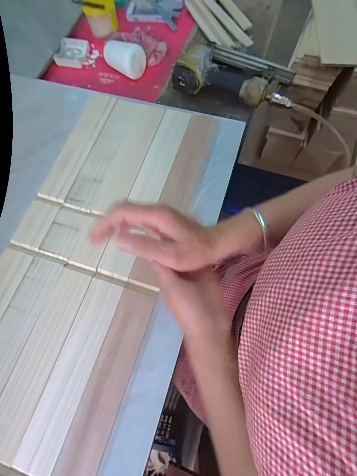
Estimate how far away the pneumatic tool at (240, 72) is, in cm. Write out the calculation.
Opposite edges: (176, 60), (290, 84)
Physical span across the line of sight ~ 24.9 cm
Apparent span = sqrt((290 - 176)**2 + (84 - 60)**2) = 116 px
Focal length ~ 240 px
Depth = focal length * physical span / apparent span = 240 * 24.9 / 116 = 51.5 cm
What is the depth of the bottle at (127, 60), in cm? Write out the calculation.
Opposite edges: (103, 57), (146, 57)
Physical span across the line of sight ~ 10.1 cm
Apparent span = 146 - 103 = 43 px
Depth = focal length * physical span / apparent span = 240 * 10.1 / 43 = 56.4 cm
